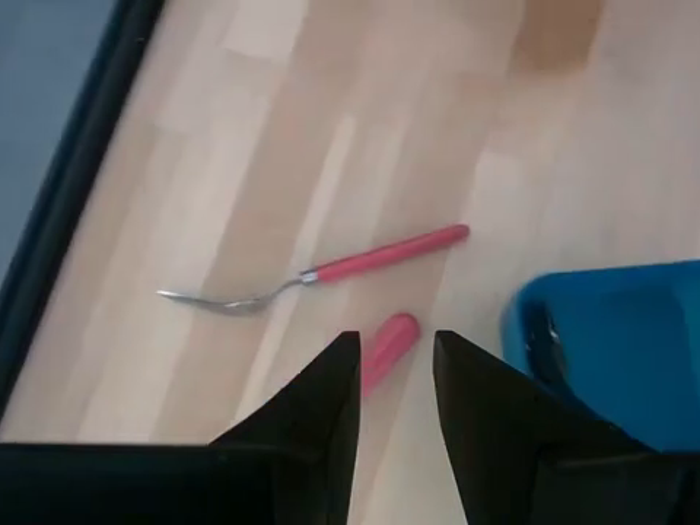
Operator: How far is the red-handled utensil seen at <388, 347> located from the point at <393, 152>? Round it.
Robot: Roughly 0.12 m.
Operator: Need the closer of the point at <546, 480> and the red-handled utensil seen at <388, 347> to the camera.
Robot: Should be the point at <546, 480>.
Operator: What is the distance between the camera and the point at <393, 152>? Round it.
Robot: Roughly 0.31 m.
